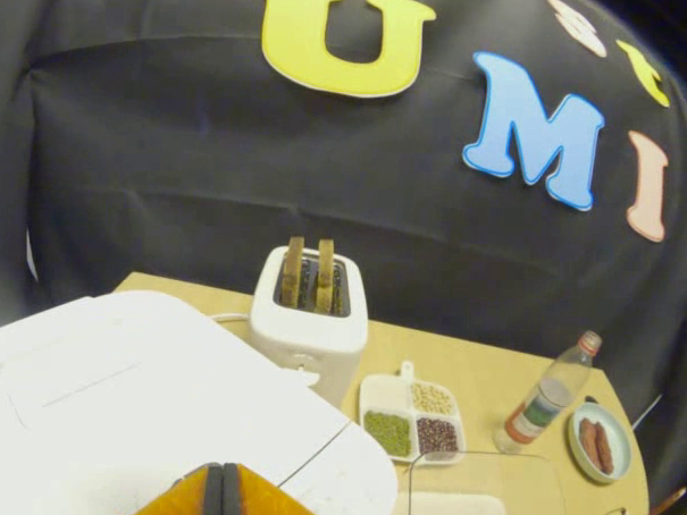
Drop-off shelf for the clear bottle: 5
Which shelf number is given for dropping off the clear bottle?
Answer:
Shelf 5
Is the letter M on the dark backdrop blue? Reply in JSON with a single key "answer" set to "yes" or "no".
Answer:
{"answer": "yes"}
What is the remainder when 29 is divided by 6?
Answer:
The remainder is 5, because 6 times 4 is 24 and 29 minus 24 is 5.
depth of the spot at column 367, row 414
Reply in plain English.
Answer:
Maybe 47.2 cm.
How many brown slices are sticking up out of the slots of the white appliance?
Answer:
There are two brown slices sticking up.
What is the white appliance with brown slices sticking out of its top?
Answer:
A toaster
